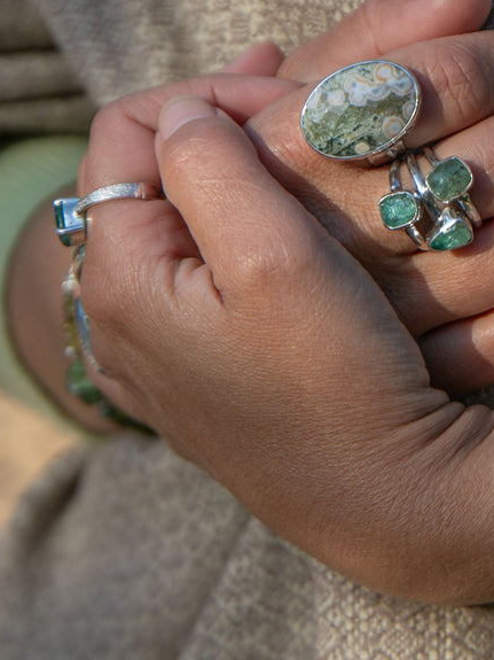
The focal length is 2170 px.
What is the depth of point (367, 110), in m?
0.494
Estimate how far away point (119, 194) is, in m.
0.525
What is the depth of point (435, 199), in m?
0.496
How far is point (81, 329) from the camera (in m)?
0.607
